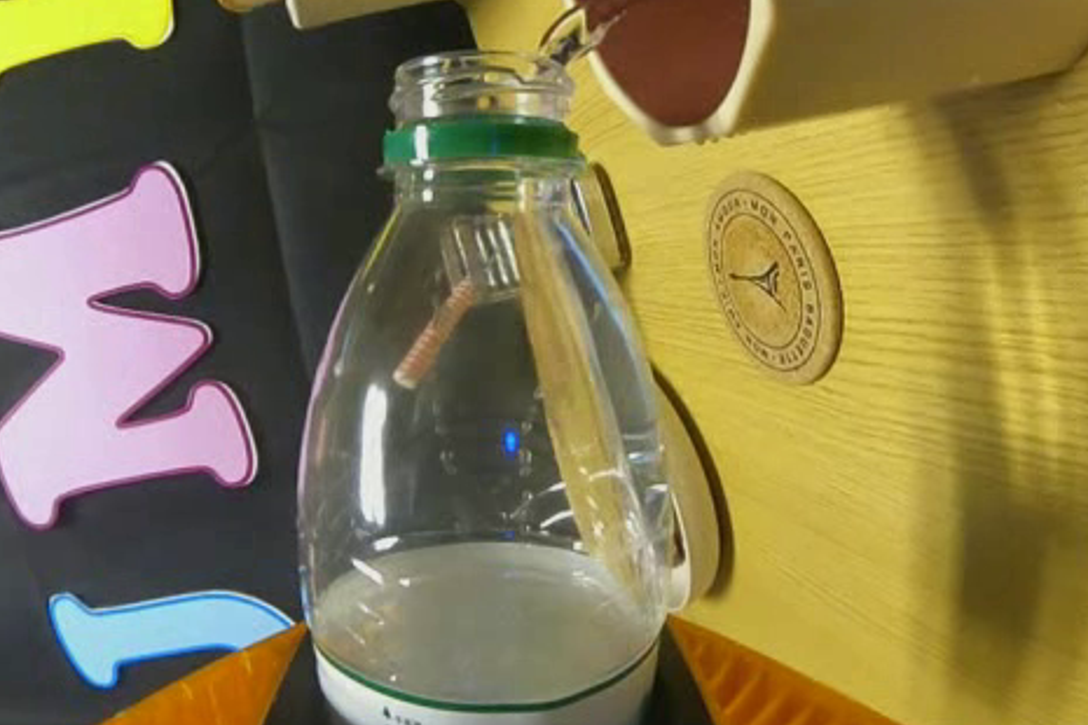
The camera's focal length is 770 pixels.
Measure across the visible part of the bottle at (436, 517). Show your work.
Actual span ~ 5.6 cm
Opposite edges: (303, 540), (666, 480)
Span in the image = sqrt((666 - 303)**2 + (540 - 480)**2) = 368 px
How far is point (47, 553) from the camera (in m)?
0.63
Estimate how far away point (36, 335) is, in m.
0.65
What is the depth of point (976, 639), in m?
0.21
